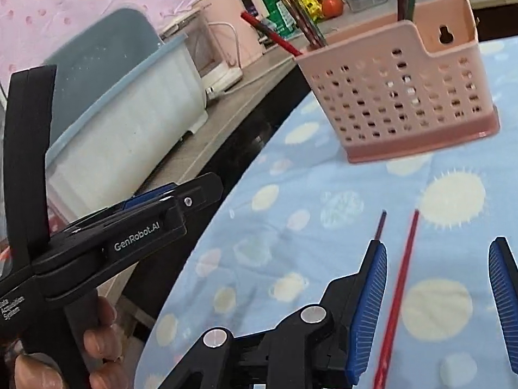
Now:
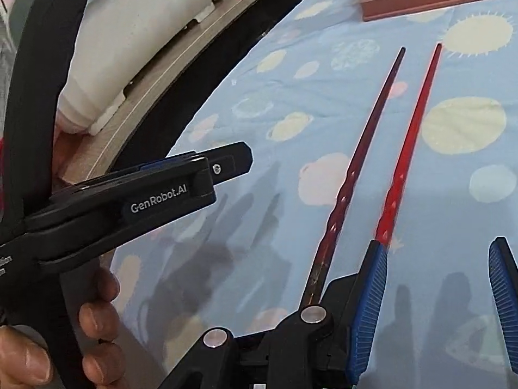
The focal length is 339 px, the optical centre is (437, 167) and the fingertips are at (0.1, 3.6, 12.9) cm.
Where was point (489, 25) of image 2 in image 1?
[463, 187]
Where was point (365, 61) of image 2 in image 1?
[351, 221]
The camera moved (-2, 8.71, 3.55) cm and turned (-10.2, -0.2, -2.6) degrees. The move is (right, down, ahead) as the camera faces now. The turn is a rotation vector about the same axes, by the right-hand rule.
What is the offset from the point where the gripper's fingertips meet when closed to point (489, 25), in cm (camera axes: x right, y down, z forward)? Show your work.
Same point in image 1: (463, 187)
Lens distortion: too large to triangulate
Estimated depth ~ 27.7 cm
Right of the camera ~ 4.6 cm
Down from the camera ~ -12.4 cm
From the fingertips = (right, down, depth) - fingertips = (4.6, -12.4, 27.7) - (0.1, 3.6, 12.9) = (4.5, -16.0, 14.8) cm
If I closed now, would that point be between the fingertips? no
